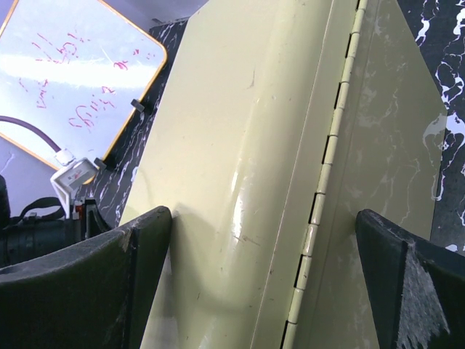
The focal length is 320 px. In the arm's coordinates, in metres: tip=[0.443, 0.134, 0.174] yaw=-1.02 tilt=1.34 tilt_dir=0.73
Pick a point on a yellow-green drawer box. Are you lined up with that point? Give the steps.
Yellow-green drawer box: at (248, 145)
Going straight down, the gripper lands at: (263, 214)
Offset right in the picture ≈ 0.022 m (measured parallel to the ground, though from here the point appears left of the landing spot)
Offset up in the picture ≈ 0.015 m
Picture right, in the arm's axes = (cos(yaw), sin(yaw)) = (cos(-1.02), sin(-1.02)) = (0.523, -0.852)
Picture up, in the arm's axes = (-sin(yaw), cos(yaw)) = (0.852, 0.523)
Move = offset right × picture right + offset up × picture up = 0.022 × (0.523, -0.852) + 0.015 × (0.852, 0.523) = (0.024, -0.011) m
New position = tip + move = (0.443, 0.134) + (0.024, -0.011) = (0.467, 0.123) m
Length of the move = √(0.024² + (-0.011)²) = 0.026 m
Lined up (within 0.02 m)? 0.026 ≥ 0.02, so no
